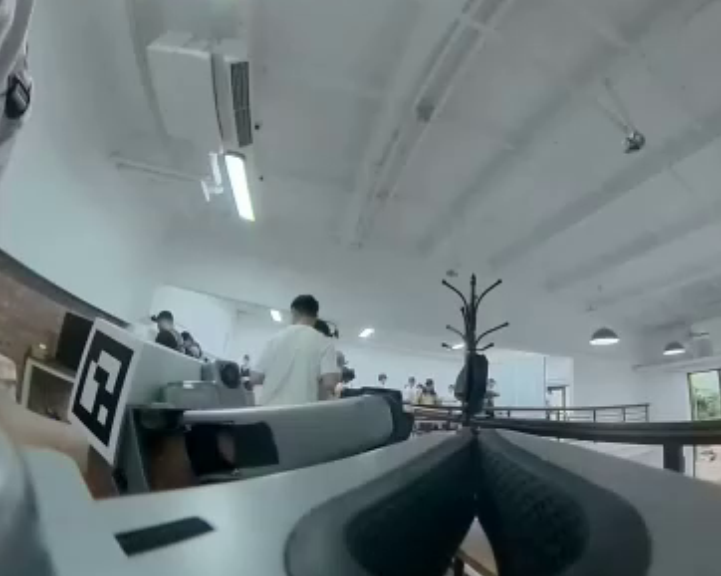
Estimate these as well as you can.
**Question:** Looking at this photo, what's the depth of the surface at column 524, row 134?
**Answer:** approximately 2.88 m

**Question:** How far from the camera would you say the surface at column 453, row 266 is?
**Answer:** approximately 6.03 m

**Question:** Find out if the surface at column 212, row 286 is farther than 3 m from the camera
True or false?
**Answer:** true

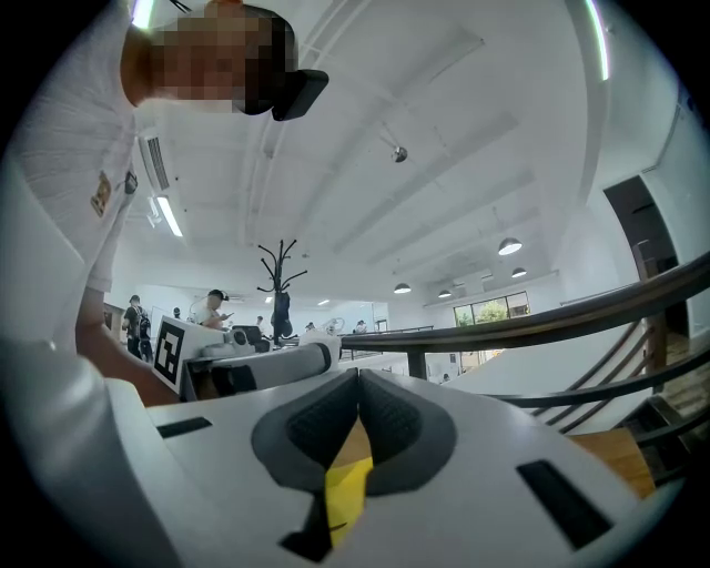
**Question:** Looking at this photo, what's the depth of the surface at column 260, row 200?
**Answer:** approximately 3.02 m

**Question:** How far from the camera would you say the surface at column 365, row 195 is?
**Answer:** approximately 3.67 m

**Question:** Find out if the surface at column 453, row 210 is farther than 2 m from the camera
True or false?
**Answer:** true

